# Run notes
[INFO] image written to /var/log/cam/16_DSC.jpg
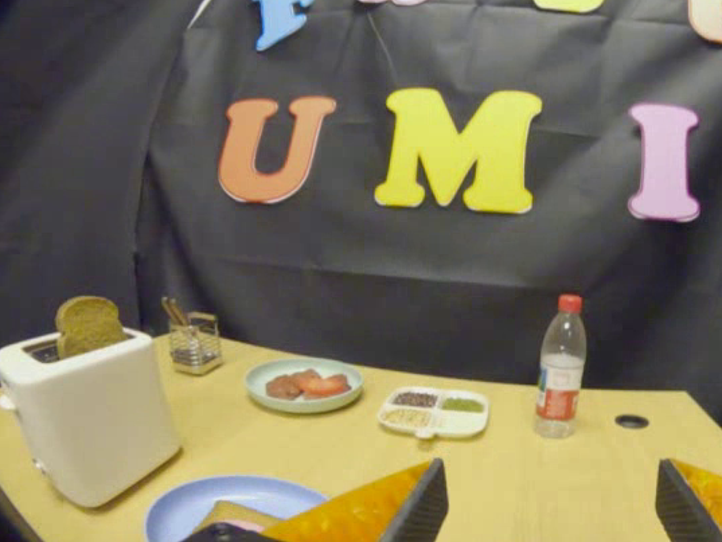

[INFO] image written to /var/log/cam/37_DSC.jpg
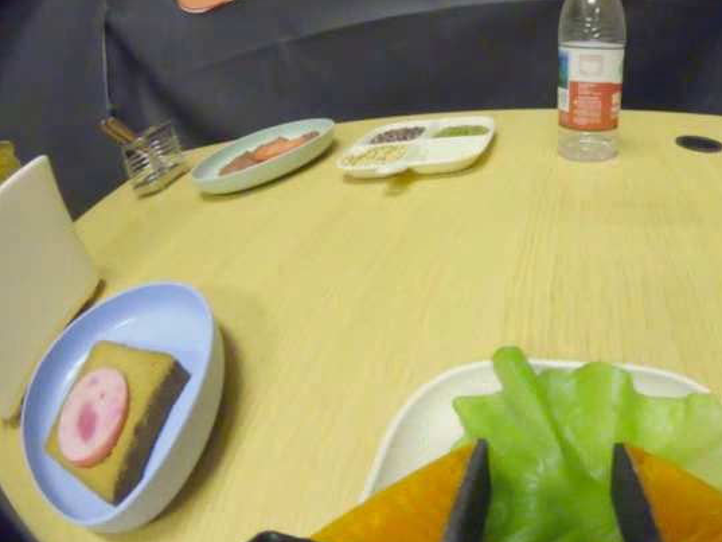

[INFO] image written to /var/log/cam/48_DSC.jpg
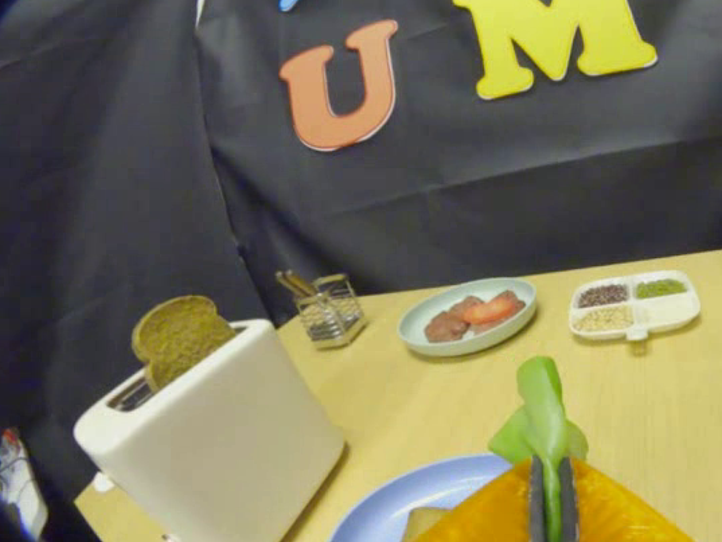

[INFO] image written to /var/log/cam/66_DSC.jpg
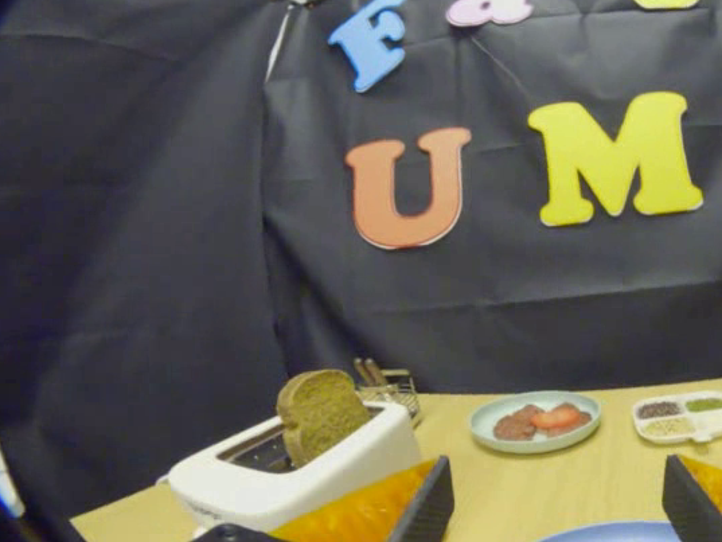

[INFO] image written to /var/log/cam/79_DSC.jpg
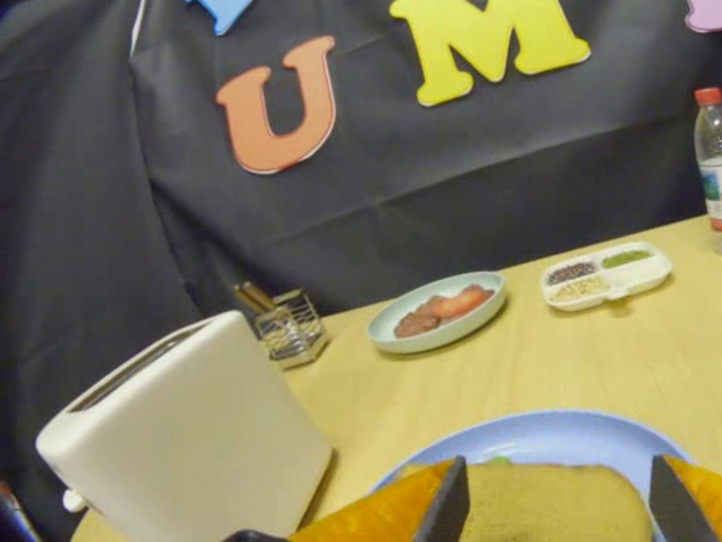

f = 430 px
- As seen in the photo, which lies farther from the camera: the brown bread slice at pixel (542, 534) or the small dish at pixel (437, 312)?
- The small dish
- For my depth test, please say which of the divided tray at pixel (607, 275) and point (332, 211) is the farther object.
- Point (332, 211)
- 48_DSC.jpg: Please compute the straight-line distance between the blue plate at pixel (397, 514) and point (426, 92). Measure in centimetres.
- About 84.2 cm
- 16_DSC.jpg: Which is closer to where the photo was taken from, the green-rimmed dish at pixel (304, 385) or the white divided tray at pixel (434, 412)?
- The white divided tray
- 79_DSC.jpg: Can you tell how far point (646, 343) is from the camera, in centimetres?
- About 31.2 cm
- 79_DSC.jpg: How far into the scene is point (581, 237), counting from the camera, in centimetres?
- About 75.0 cm
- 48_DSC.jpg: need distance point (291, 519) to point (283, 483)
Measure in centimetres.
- About 3.9 cm
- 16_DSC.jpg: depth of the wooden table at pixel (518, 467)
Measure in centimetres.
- About 45.5 cm
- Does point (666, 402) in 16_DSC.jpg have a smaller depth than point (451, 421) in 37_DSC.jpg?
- No
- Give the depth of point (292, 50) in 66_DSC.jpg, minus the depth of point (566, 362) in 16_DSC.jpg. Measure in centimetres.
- 67.4 cm
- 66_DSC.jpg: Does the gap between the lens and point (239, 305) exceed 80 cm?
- Yes
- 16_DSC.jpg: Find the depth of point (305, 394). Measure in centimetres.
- About 69.5 cm
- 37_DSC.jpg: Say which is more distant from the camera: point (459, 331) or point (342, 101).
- Point (342, 101)
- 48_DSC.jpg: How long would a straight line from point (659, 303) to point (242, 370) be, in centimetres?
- About 45.4 cm
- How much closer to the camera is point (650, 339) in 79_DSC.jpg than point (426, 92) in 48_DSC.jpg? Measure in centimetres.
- 52.0 cm
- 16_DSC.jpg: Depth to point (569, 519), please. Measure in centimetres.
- About 33.5 cm
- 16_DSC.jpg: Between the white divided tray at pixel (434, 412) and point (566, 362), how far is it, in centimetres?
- About 21.8 cm
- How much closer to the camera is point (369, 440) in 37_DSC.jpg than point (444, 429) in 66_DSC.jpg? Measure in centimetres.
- 48.4 cm
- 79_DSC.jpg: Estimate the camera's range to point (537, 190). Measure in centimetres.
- About 76.1 cm
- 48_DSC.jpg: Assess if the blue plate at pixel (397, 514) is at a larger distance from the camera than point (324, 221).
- No
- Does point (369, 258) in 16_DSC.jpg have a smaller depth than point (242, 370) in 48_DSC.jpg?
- No
